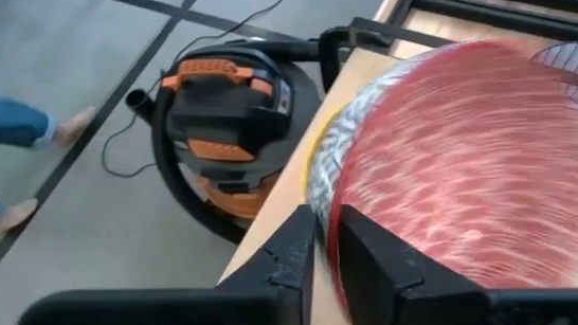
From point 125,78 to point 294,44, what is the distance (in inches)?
42.76

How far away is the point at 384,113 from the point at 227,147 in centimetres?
77.2

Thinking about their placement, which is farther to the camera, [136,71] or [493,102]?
[136,71]

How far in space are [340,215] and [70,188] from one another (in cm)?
168.8

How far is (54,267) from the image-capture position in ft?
4.388

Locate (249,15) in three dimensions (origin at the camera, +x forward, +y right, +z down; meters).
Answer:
(1.763, -0.205, -0.760)

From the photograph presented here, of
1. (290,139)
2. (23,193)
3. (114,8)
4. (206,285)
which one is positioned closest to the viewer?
(290,139)

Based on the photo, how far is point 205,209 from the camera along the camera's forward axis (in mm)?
1093

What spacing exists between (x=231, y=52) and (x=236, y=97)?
0.131m

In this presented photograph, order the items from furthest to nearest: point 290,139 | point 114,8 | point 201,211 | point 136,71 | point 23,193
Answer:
point 114,8, point 136,71, point 23,193, point 201,211, point 290,139

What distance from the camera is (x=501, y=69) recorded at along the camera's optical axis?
0.132 meters

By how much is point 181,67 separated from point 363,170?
0.824 metres

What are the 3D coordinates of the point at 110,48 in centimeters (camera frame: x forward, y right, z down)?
(181.6, -94.9, -60.8)

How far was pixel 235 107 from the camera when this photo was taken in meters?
0.843

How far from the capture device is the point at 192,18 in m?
1.825

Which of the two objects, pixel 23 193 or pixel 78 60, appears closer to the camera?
pixel 23 193

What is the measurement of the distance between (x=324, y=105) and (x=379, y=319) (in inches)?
9.45

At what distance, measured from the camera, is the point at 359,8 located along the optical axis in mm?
1661

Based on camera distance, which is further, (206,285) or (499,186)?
(206,285)

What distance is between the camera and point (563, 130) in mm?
143

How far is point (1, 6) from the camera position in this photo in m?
2.142

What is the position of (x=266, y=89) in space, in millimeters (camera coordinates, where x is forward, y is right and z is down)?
(885, -59, -189)

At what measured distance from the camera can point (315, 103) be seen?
38.00 inches
